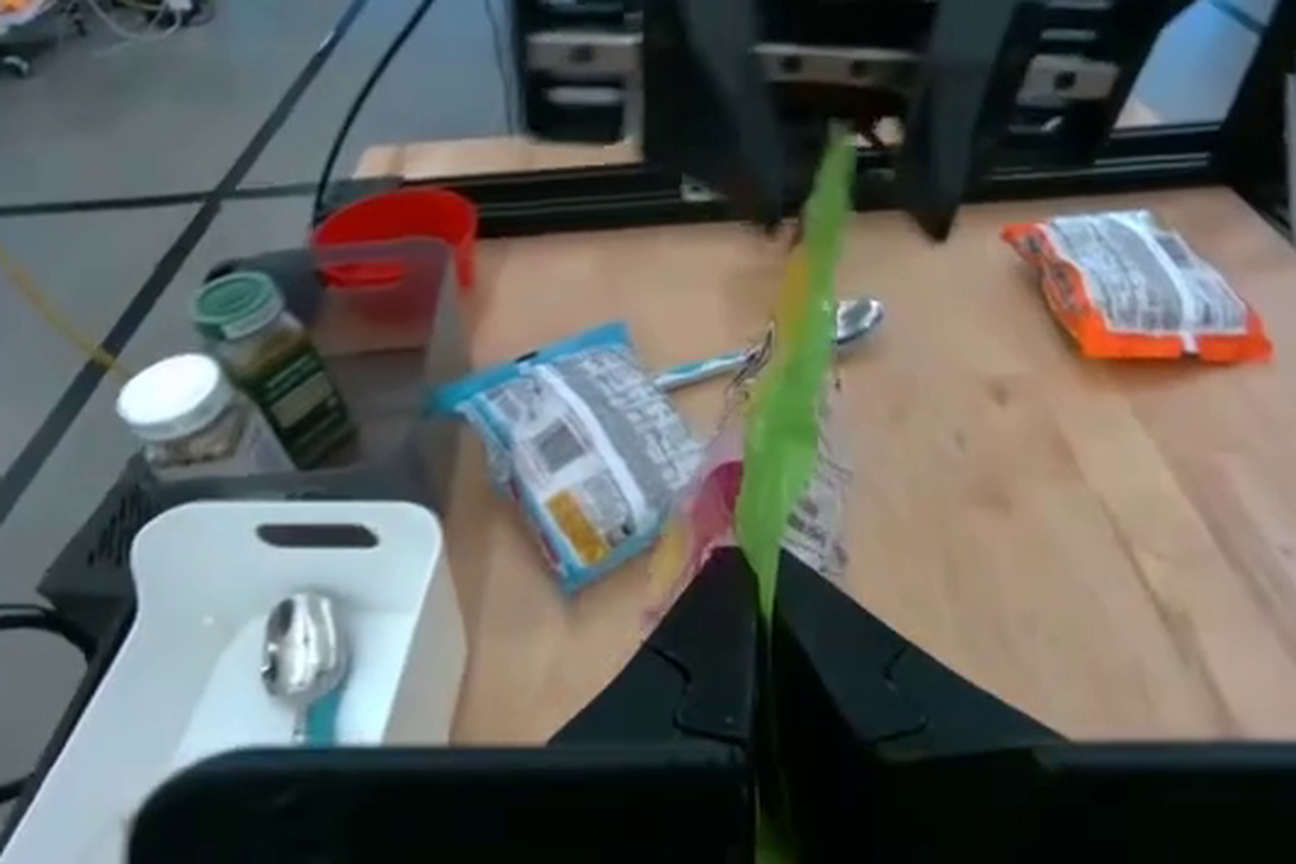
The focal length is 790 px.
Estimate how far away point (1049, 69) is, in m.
0.220
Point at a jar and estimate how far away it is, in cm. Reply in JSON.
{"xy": [256, 333], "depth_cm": 40.6}
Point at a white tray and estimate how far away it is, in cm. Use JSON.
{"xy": [180, 707], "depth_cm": 35.5}
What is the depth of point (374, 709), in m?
0.359
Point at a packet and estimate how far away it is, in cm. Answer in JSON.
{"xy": [1144, 304], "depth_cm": 47.9}
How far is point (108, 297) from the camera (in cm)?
218.7
